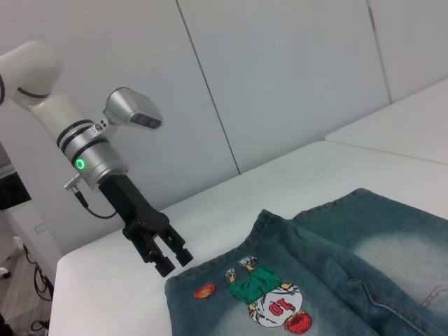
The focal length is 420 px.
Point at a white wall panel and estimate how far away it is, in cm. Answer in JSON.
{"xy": [280, 84], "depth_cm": 87.6}
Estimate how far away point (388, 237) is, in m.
0.49
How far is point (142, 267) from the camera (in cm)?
64.6
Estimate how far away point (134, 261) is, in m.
0.68
